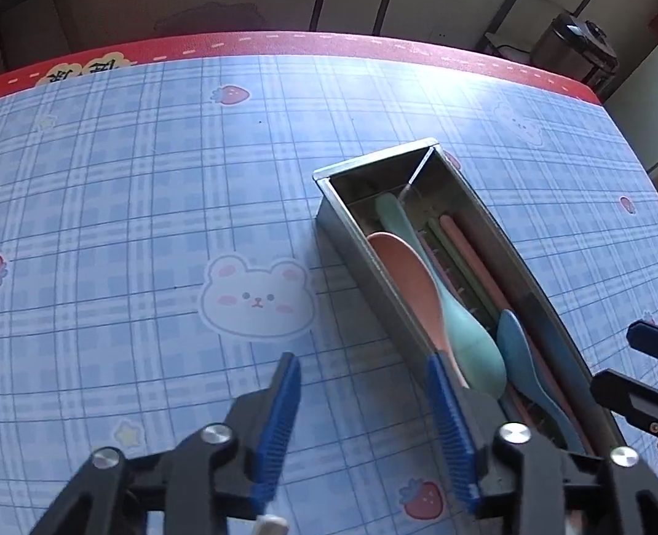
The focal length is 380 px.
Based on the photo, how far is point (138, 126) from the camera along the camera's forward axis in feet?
0.82

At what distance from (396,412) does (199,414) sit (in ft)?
0.36

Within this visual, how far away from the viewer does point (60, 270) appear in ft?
0.64

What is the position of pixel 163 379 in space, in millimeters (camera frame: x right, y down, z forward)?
(-91, 60, 186)

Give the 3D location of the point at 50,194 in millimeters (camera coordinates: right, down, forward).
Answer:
(-200, -52, 212)

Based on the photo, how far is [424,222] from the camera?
0.27m

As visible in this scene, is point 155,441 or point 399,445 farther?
point 399,445

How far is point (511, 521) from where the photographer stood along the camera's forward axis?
49 millimetres

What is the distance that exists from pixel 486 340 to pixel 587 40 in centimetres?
120.1

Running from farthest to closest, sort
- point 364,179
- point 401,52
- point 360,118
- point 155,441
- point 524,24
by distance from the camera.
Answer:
point 524,24, point 401,52, point 360,118, point 364,179, point 155,441

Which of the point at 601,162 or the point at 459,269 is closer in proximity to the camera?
the point at 459,269

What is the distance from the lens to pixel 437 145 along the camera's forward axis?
247 mm

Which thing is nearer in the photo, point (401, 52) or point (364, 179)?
point (364, 179)

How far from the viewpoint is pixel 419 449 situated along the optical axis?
19.8 centimetres

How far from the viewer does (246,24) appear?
2.932 ft

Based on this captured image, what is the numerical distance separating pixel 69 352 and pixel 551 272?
35.1 cm

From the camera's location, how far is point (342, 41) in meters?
0.35

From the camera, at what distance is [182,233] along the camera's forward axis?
224mm

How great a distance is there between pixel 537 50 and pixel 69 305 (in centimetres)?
141.9

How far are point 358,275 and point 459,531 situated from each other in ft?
0.57

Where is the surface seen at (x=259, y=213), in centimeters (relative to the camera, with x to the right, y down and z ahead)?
(-4.5, -3.5, 24.2)

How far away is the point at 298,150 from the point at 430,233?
0.11 meters

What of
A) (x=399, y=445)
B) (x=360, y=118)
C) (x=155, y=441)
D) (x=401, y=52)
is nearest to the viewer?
(x=155, y=441)
